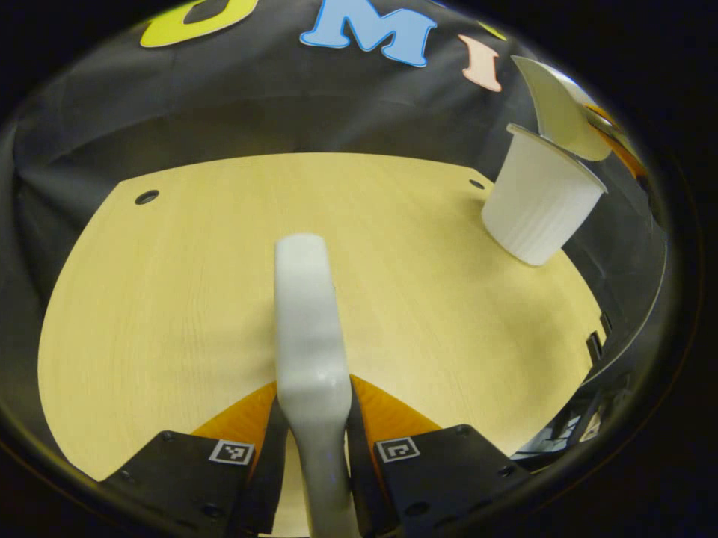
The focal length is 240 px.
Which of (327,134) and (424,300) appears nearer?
(424,300)

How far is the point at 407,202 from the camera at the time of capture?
1.722 feet

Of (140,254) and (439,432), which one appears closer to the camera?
(439,432)

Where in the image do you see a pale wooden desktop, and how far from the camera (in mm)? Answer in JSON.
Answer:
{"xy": [193, 299], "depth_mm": 240}

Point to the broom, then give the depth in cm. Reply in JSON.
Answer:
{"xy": [307, 329], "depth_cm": 12.4}

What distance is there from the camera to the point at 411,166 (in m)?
0.715

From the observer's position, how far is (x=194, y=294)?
24.5 centimetres

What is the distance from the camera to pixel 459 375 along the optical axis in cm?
25.1

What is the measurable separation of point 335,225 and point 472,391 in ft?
1.159

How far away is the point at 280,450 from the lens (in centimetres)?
6.7

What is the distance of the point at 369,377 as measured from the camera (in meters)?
0.227

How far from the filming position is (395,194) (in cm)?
54.0

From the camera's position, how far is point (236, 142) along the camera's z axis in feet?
1.707

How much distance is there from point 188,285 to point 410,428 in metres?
0.296

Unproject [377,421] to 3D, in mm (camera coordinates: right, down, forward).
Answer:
(13, 82, 95)

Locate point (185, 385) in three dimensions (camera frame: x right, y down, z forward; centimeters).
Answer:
(-16.4, 13.3, 16.5)

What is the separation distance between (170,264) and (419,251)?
390mm

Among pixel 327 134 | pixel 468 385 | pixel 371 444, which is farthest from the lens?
pixel 327 134

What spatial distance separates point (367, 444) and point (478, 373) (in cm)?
24.9
